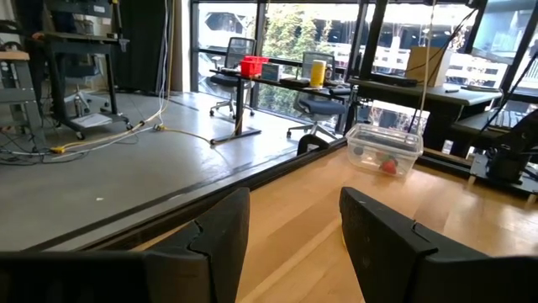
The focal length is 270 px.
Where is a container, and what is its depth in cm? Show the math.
Position in the image: (385, 150)
Edge pixels: (347, 140), (416, 158)
Size in the image = √((416 − 347)² + (158 − 140)²) = 71 px
Physical size ≈ 14.8 cm
Distance = focal length × physical size / size in the image = 270 × 14.8 / 71 = 56.3 cm
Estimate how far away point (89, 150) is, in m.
2.52
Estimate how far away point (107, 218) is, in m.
1.66
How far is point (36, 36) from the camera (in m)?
2.56
